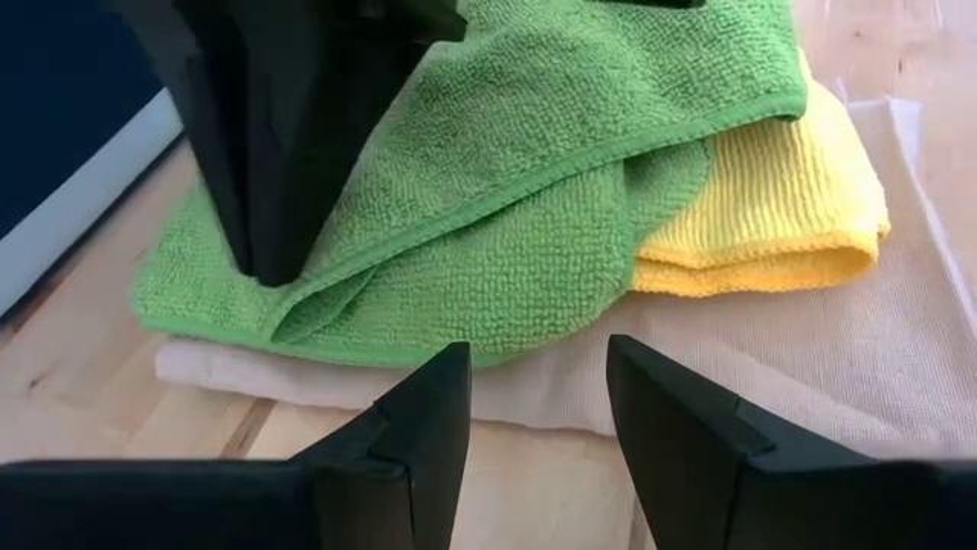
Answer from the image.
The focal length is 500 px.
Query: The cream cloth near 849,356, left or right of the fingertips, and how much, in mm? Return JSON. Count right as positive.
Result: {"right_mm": 97}
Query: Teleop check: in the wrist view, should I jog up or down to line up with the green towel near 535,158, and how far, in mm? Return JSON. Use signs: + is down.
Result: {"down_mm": -42}
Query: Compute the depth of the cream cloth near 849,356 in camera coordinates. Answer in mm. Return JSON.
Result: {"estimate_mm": 147}
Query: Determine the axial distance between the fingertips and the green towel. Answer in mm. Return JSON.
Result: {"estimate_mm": 32}
